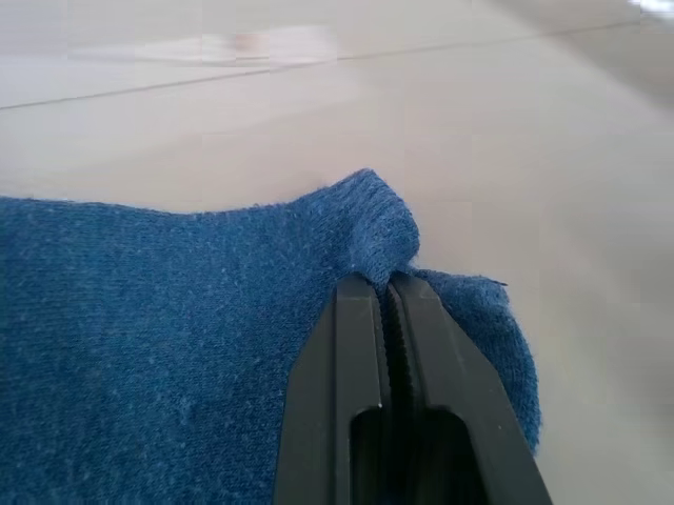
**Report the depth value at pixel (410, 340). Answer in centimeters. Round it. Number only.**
7

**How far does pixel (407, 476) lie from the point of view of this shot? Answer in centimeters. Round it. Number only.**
6

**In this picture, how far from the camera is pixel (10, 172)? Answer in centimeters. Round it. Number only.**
10

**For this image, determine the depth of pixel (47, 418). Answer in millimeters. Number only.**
78

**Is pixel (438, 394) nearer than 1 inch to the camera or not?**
No.

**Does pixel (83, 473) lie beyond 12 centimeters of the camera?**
No.

